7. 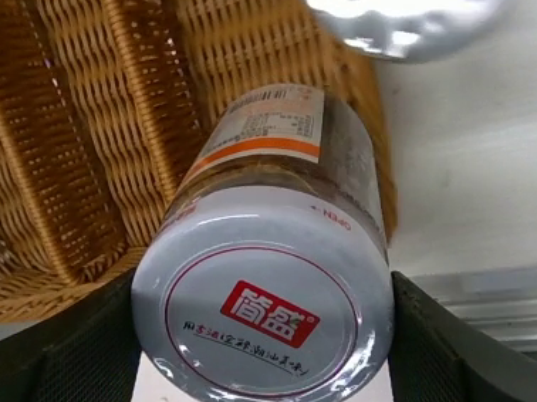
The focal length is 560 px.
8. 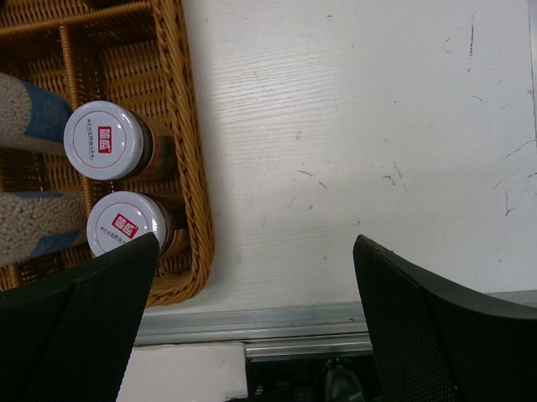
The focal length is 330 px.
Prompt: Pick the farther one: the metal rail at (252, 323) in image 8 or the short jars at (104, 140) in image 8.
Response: Between the short jars at (104, 140) in image 8 and the metal rail at (252, 323) in image 8, the one that lies farther from the camera is the metal rail.

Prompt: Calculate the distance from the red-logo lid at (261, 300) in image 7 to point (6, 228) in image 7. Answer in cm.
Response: The 3D distance between the red-logo lid at (261, 300) in image 7 and point (6, 228) in image 7 comes to 32 centimetres.

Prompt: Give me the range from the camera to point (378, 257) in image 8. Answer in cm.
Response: The z-distance from the camera to point (378, 257) in image 8 is 12 centimetres.

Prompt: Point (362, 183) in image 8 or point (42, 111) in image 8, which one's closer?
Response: Of point (42, 111) in image 8 and point (362, 183) in image 8, the camera is closer to point (42, 111) in image 8.

